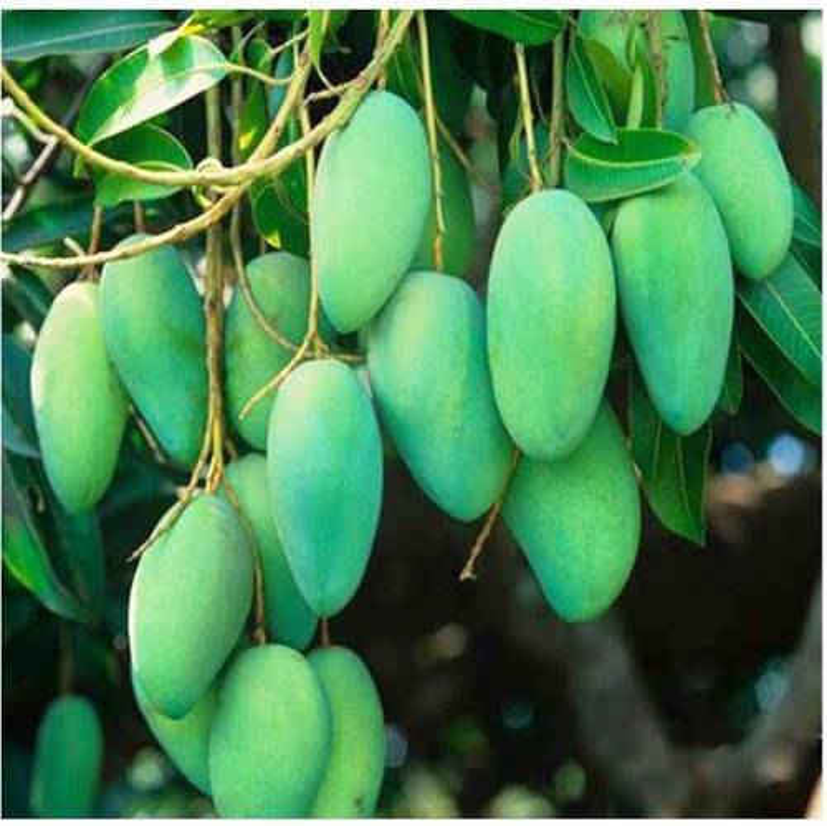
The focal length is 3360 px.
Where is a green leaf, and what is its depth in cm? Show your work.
Location: (149, 86)
Endpoints: (76, 126), (219, 50)
Span in pixels = sqrt((219 - 76)^2 + (126 - 50)^2) = 162 px
True span ≈ 8.5 cm
Distance from the camera = focal length * true span / span in pixels = 3360 * 8.5 / 162 = 176.3 cm
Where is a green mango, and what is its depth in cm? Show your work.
Location: (551, 321)
Endpoints: (548, 457), (558, 189)
Span in pixels = sqrt((558 - 548)^2 + (457 - 189)^2) = 268 px
True span ≈ 12.9 cm
Distance from the camera = focal length * true span / span in pixels = 3360 * 12.9 / 268 = 161.7 cm
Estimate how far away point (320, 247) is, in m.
1.649
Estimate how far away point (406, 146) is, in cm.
165.7
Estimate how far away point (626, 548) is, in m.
1.679
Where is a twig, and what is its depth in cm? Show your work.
Location: (430, 143)
Endpoints: (420, 10), (440, 268)
Span in pixels = sqrt((440 - 420)^2 + (268 - 10)^2) = 259 px
True span ≈ 13.0 cm
Distance from the camera = focal length * true span / span in pixels = 3360 * 13.0 / 259 = 168.6 cm
